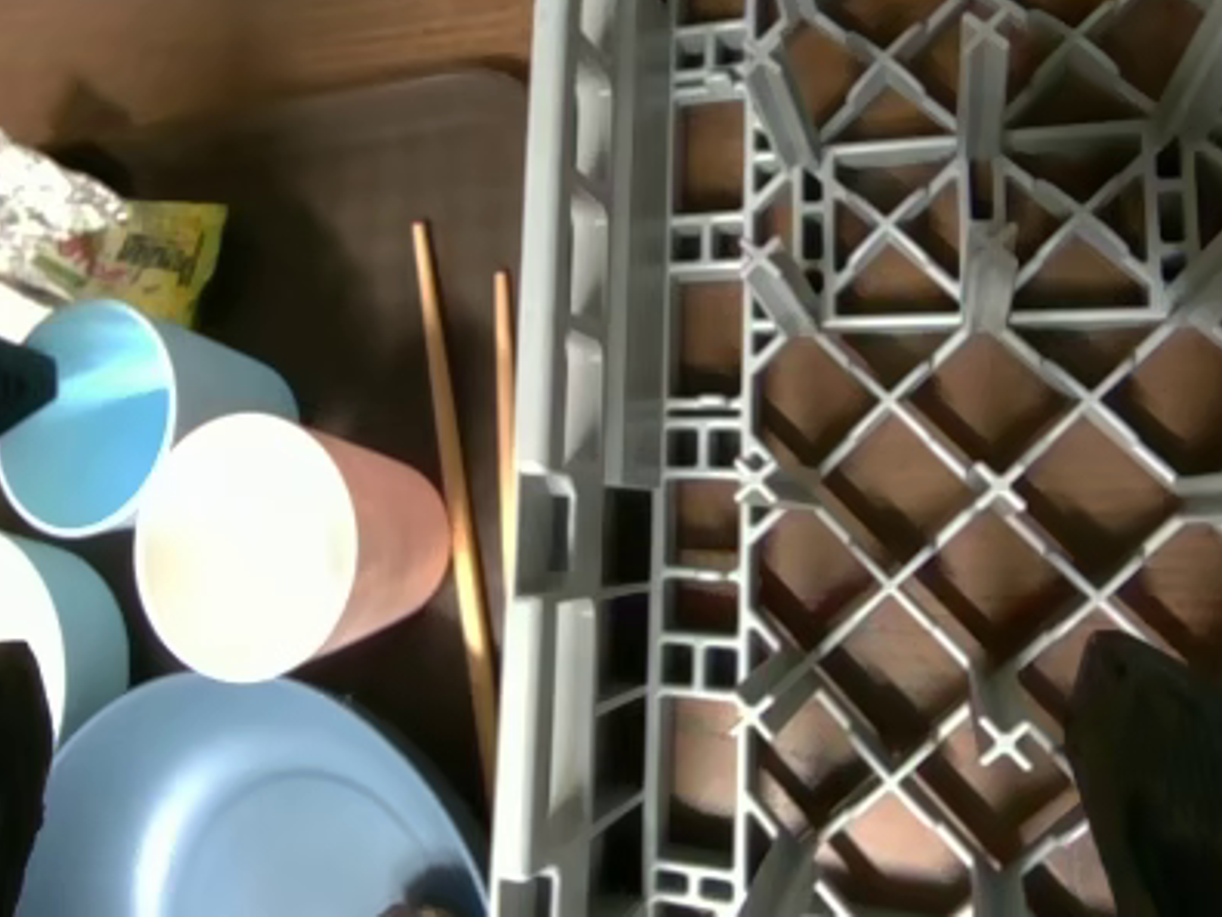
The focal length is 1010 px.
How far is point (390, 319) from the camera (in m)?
0.382
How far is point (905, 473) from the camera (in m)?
0.303
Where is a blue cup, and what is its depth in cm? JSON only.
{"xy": [121, 356], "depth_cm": 34.9}
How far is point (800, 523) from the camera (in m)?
0.311
